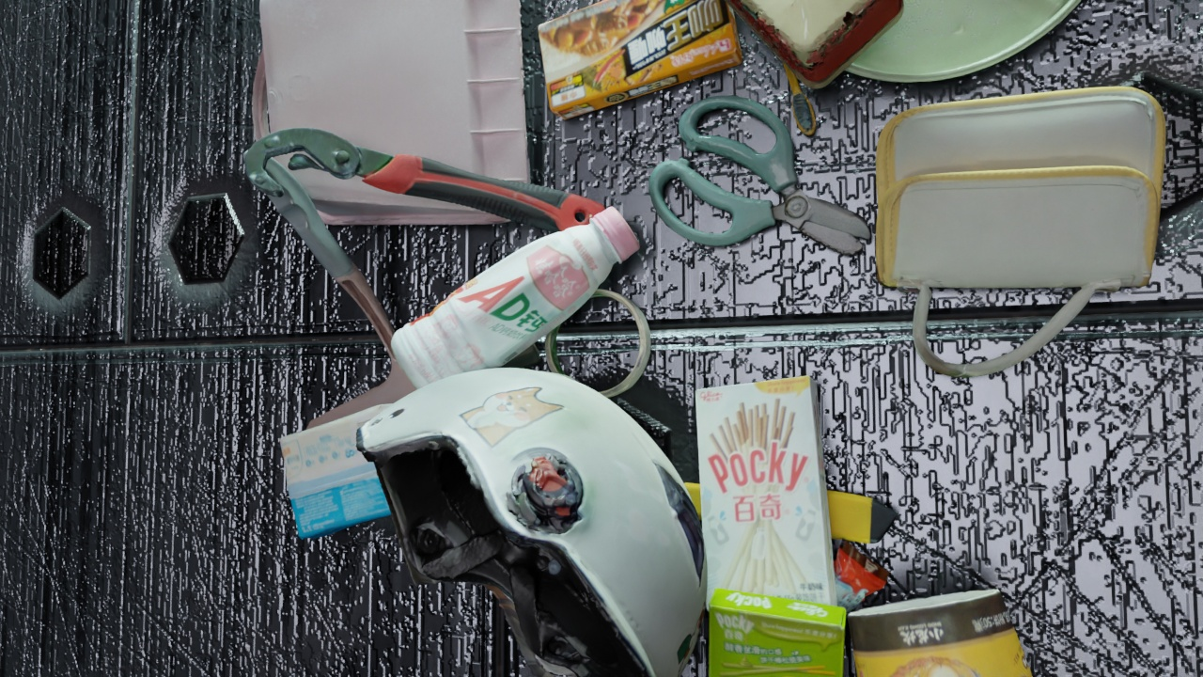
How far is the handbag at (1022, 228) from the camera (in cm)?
54.9
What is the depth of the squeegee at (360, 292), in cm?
70.9
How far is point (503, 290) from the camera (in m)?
0.62
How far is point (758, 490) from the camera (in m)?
0.58
